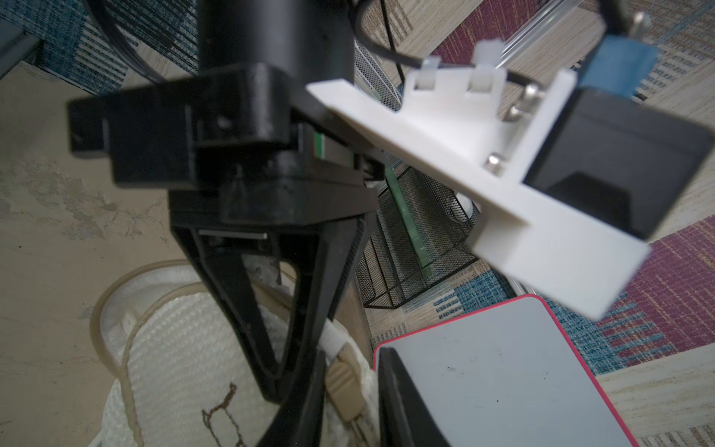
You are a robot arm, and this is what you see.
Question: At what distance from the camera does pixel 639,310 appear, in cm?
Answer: about 39.1 cm

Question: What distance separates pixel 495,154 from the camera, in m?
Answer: about 0.073 m

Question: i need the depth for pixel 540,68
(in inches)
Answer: about 23.4 in

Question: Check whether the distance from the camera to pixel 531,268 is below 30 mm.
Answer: nope

